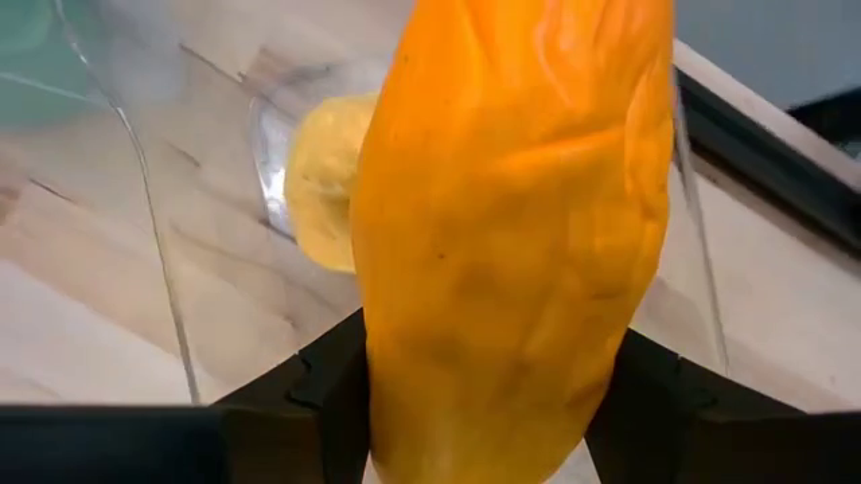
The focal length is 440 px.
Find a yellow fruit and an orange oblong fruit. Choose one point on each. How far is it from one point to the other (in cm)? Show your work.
Yellow fruit: pixel (330, 133), depth ≈ 17.0 cm
Orange oblong fruit: pixel (509, 202), depth ≈ 6.5 cm
Gap in the image plane ≈ 6.3 cm
Depth gap = 17.0 - 6.5 = 10.5 cm
Distance = √(gap in the image plane² + depth gap²) = √(6.3² + 10.5²) = 12.2 cm
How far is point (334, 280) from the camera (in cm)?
21.7
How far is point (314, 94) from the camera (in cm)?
21.4
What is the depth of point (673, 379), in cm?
6.5
